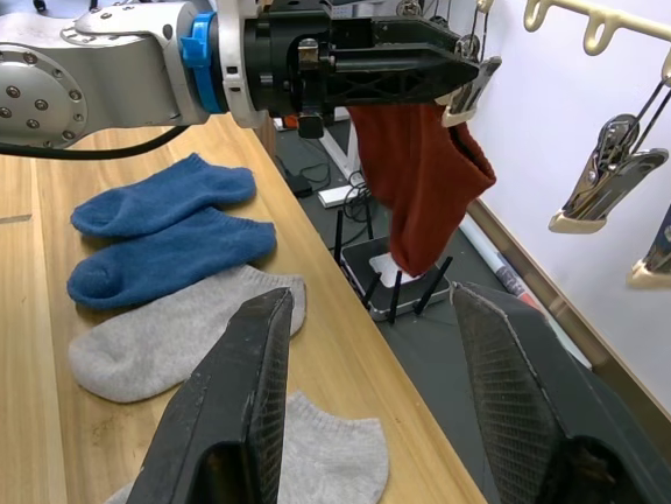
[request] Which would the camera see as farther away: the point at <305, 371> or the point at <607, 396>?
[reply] point at <305, 371>
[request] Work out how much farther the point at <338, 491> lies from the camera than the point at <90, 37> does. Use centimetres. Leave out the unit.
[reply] 8
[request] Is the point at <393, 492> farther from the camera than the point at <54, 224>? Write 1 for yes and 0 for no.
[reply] 0
